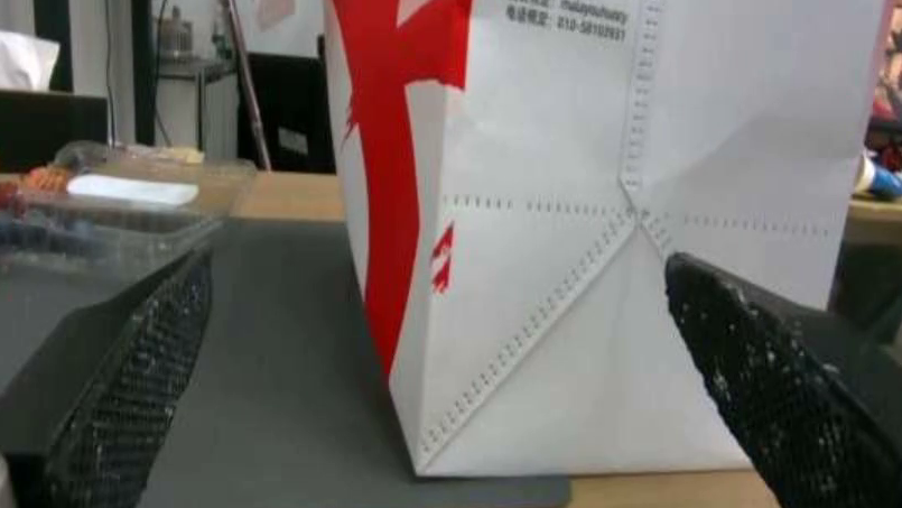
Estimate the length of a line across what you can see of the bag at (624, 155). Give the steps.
Physical size ≈ 24.9 cm
Edge pixels: (336, 155), (859, 155)
Apparent size = 859 − 336 = 523 px
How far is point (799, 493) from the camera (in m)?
0.08
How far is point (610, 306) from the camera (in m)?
0.24
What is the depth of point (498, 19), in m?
0.21
